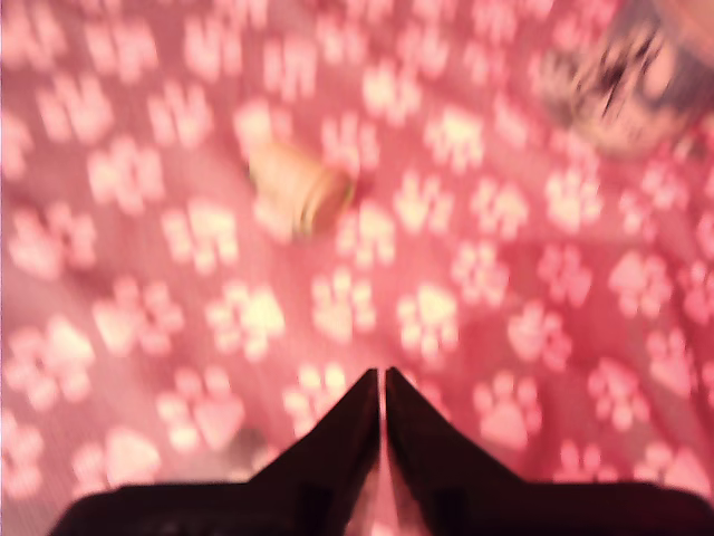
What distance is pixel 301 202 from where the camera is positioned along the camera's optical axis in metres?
0.220

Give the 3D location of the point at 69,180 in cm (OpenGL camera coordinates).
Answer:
(-13.1, 4.1, -22.8)

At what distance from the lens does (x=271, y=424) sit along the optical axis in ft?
0.688

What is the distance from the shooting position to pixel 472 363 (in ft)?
0.783

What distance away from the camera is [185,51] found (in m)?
0.264

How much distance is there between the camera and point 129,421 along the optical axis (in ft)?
0.652

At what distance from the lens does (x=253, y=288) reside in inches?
9.02

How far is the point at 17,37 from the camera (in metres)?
0.245

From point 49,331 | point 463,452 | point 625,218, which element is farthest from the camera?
point 625,218

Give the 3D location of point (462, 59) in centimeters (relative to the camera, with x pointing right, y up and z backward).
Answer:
(6.1, 12.7, -30.3)

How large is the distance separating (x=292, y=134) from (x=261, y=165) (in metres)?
0.039

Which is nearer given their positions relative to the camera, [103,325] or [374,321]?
[103,325]

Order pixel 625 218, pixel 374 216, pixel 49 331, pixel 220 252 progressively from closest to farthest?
pixel 49 331, pixel 220 252, pixel 374 216, pixel 625 218

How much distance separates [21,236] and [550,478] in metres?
0.253

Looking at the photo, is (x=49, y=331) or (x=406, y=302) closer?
(x=49, y=331)

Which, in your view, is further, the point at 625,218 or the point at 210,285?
the point at 625,218

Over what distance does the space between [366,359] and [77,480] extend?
0.122 meters

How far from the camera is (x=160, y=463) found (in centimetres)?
19.6

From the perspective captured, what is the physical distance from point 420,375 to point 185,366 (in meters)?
0.103

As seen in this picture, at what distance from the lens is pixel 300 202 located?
0.220 meters

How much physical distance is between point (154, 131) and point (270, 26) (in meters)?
0.092

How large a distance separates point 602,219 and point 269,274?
0.186 meters

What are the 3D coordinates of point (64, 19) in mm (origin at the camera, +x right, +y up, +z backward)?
(-150, 128, -254)
